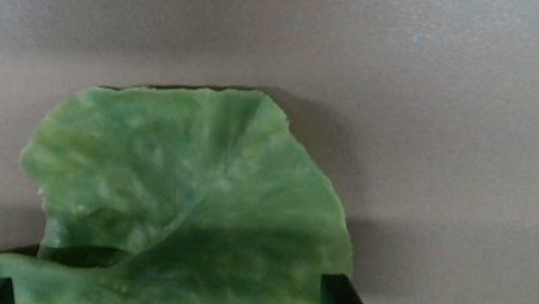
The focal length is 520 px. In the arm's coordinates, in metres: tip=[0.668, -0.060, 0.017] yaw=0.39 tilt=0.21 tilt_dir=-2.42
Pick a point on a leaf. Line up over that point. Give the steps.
Leaf: pixel (195, 229)
Going straight down, the gripper lands at: (181, 256)
Error right in the picture ~ 0.004 m
Error up in the picture ~ 0.010 m
Picture right, in the arm's axes = (cos(yaw), sin(yaw)) = (cos(0.39), sin(0.39)) = (0.925, 0.380)
Picture up, in the arm's axes = (-sin(yaw), cos(yaw)) = (-0.380, 0.925)
Move = error right * picture right + error up * picture up = 0.004 * (0.925, 0.380) + 0.010 * (-0.380, 0.925) = (0.000, 0.011) m
Target = tip + move = (0.668, -0.060) + (0.000, 0.011) = (0.668, -0.049) m
Length of the move = sqrt(0.000**2 + 0.011**2) = 0.011 m
Lined up already (within 0.02 m)? 0.011 < 0.02, so yes
